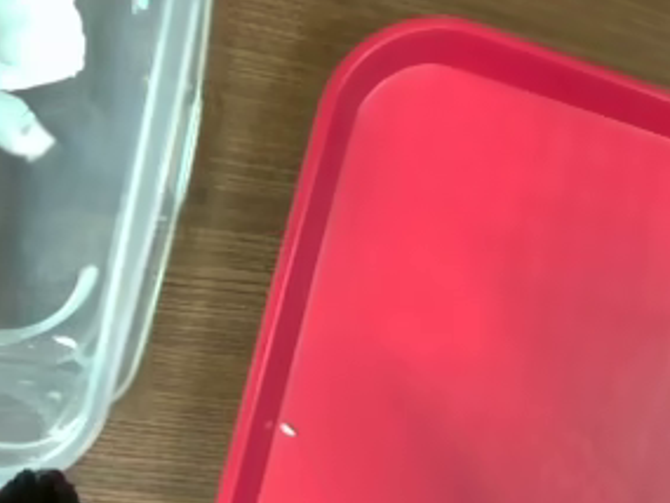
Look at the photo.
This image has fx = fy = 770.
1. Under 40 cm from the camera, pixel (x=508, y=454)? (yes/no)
yes
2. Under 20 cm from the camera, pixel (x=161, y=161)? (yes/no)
no
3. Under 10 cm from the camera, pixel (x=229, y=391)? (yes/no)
no
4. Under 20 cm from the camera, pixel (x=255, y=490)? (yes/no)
no
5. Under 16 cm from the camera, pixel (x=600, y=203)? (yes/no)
no
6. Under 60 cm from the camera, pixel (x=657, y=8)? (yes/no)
yes
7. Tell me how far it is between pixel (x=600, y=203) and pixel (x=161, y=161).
approximately 17.0 cm
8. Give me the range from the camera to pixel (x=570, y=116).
approximately 29.9 cm
